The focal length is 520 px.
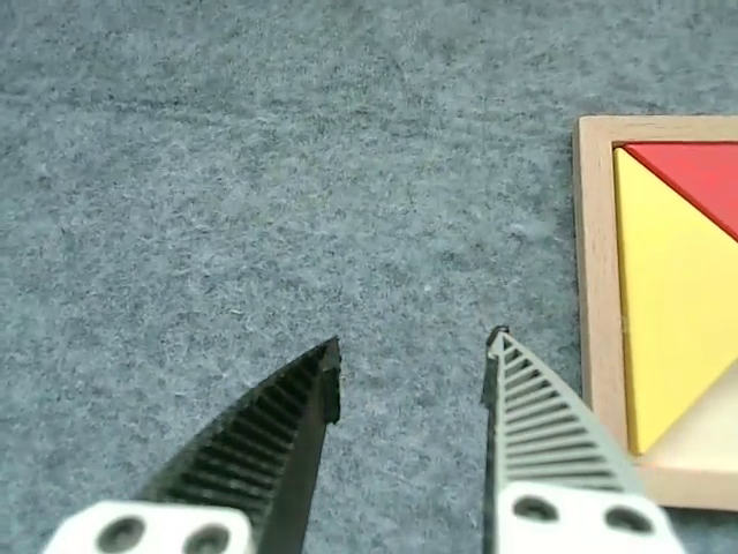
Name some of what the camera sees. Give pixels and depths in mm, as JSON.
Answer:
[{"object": "tray", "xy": [594, 290], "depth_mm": 164}]

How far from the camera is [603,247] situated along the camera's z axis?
167 mm

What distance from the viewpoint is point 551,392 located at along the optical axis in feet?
0.33

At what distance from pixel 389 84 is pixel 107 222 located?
4.73 inches

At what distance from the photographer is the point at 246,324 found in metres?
0.18

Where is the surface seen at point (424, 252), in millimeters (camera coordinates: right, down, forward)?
(20, -9, 182)

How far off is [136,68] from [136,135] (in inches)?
1.19

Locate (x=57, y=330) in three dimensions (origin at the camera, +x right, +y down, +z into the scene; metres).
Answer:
(-0.114, 0.020, 0.192)

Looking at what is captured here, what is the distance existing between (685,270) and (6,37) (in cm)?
28.3

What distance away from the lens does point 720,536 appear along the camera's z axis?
15.0 centimetres

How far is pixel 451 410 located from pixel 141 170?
0.15 m

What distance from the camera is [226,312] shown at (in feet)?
0.61

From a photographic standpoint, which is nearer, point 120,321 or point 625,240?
point 625,240

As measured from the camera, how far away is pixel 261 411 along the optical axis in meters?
0.10

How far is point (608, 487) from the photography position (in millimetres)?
78

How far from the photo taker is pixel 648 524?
7.2 cm

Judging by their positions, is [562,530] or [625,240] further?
[625,240]

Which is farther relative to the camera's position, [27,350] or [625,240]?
[27,350]
